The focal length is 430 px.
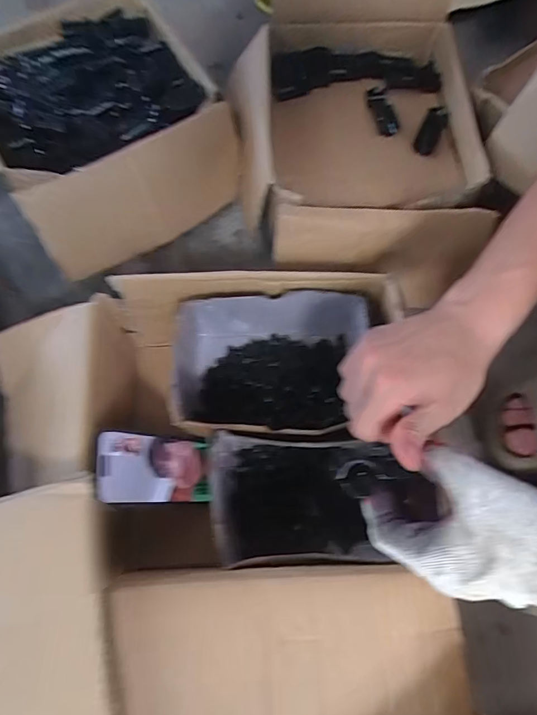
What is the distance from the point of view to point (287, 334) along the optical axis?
56.4 cm

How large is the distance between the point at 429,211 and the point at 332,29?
14.26 inches

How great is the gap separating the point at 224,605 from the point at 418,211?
1.507ft

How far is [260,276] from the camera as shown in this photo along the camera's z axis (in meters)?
0.476

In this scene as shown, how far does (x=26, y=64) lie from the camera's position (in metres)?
0.655

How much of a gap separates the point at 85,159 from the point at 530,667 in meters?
0.803

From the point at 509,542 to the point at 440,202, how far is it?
403mm

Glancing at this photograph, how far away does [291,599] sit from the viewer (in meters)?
0.340

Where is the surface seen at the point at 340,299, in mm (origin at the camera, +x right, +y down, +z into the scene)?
(82, -66, 492)

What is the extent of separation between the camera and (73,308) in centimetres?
45.5

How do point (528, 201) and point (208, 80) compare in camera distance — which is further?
point (208, 80)

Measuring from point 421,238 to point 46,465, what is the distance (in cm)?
47.5

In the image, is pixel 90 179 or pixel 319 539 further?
pixel 90 179

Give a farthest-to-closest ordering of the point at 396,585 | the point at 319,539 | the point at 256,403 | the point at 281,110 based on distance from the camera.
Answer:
the point at 281,110, the point at 256,403, the point at 319,539, the point at 396,585

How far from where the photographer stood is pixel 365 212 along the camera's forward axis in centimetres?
51.3

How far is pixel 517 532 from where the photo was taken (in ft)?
0.848

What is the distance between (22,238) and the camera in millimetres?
671

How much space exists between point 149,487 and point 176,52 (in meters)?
0.613

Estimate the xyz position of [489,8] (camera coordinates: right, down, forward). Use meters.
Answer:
(0.402, -0.636, 0.787)

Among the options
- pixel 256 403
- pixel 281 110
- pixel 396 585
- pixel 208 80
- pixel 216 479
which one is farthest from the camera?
pixel 281 110

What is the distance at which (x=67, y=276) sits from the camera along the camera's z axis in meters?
0.616

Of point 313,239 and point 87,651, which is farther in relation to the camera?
point 313,239

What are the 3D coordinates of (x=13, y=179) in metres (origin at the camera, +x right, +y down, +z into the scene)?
(-0.322, -0.224, 0.546)
